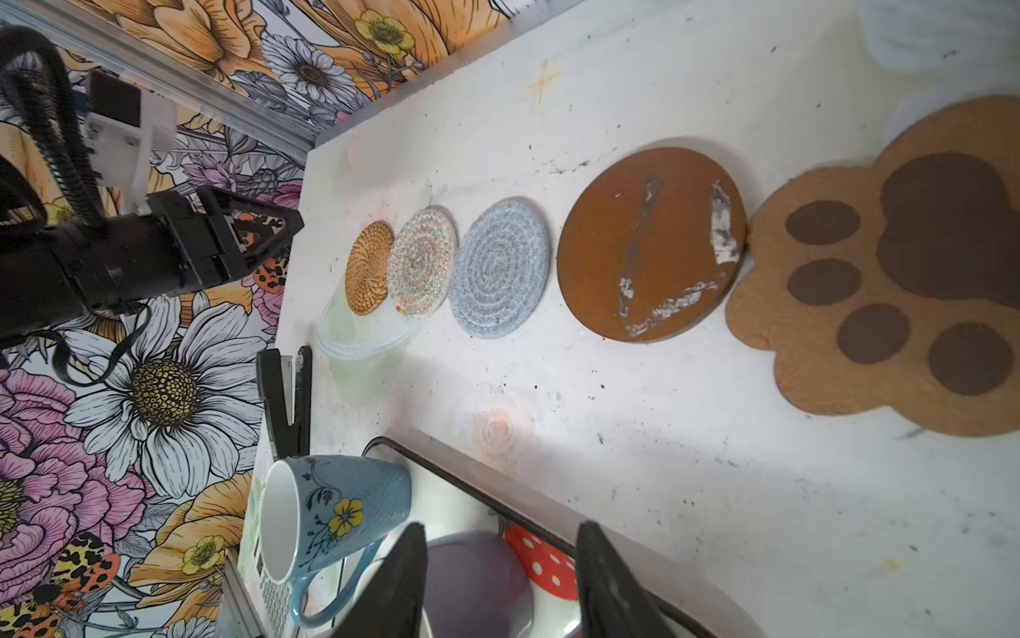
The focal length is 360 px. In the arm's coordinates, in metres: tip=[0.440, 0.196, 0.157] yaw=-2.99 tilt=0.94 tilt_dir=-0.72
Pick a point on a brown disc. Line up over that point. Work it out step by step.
Brown disc: pixel (653, 235)
Going straight down, the gripper lands at: (665, 473)
Gap right in the picture ~ 0.009 m (measured parallel to the ground, though from here the point appears left of the landing spot)
Gap up in the picture ~ 0.125 m
Picture right, in the arm's axes = (cos(yaw), sin(yaw)) = (cos(-2.99), sin(-2.99)) = (-0.989, -0.151)
Picture up, in the arm's axes = (-sin(yaw), cos(yaw)) = (0.151, -0.989)
Move = gap right * picture right + gap up * picture up = 0.009 * (-0.989, -0.151) + 0.125 * (0.151, -0.989) = (0.010, -0.125) m
Target = tip + move = (0.440, 0.196) + (0.010, -0.125) = (0.450, 0.071) m
Distance to move = sqrt(0.010**2 + (-0.125)**2) = 0.125 m
Lined up before moving (within 0.02 m)? 0.125 >= 0.02, so no
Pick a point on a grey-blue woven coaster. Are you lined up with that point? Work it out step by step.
Grey-blue woven coaster: pixel (501, 264)
Going straight down, the gripper lands at: (665, 473)
Gap right in the picture ~ -0.112 m
Gap up in the picture ~ 0.144 m
Picture right, in the arm's axes = (cos(yaw), sin(yaw)) = (cos(-2.99), sin(-2.99)) = (-0.989, -0.151)
Picture up, in the arm's axes = (-sin(yaw), cos(yaw)) = (0.151, -0.989)
Move = gap right * picture right + gap up * picture up = -0.112 * (-0.989, -0.151) + 0.144 * (0.151, -0.989) = (0.133, -0.126) m
Target = tip + move = (0.440, 0.196) + (0.133, -0.126) = (0.573, 0.070) m
Distance to move = sqrt(0.133**2 + (-0.126)**2) = 0.183 m
Lined up (within 0.02 m)? 0.183 >= 0.02, so no
